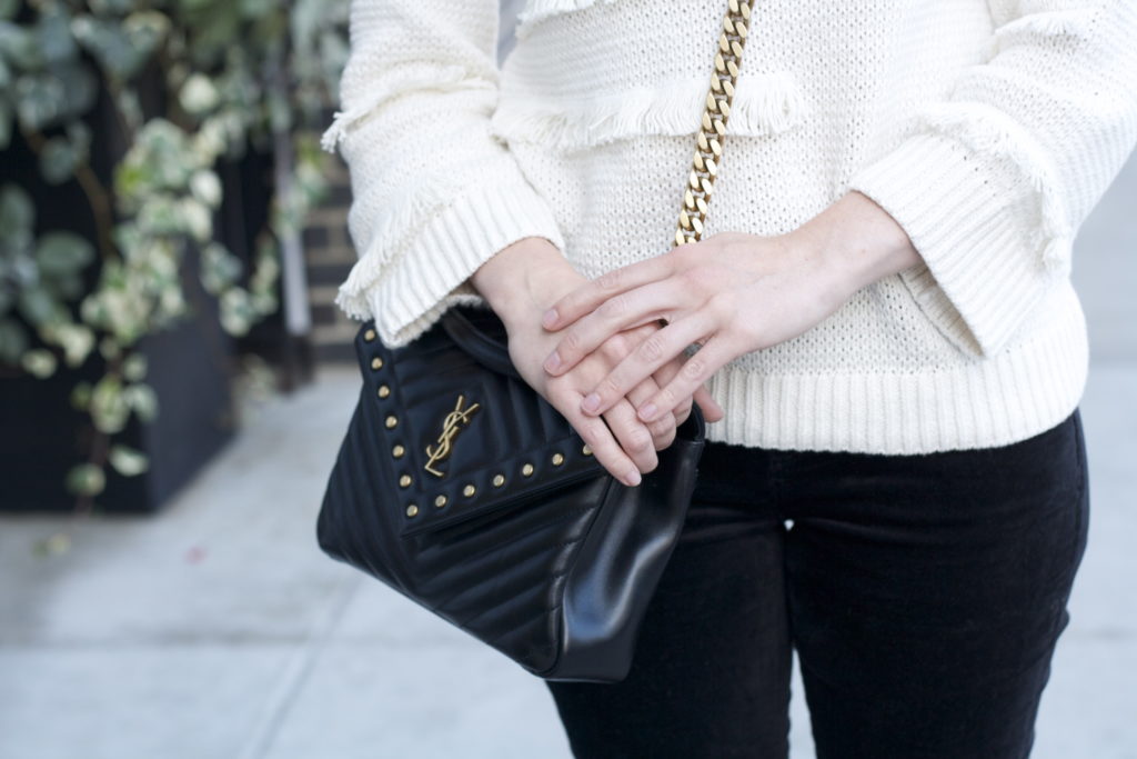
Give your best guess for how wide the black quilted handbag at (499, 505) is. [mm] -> About 220 mm.
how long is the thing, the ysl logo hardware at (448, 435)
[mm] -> I'd say 48 mm.
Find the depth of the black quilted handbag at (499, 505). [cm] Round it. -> The black quilted handbag at (499, 505) sits about 107 cm away.
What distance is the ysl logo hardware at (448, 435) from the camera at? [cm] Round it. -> Roughly 111 cm.
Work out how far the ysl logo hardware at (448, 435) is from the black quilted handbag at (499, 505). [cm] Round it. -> Close to 6 cm.
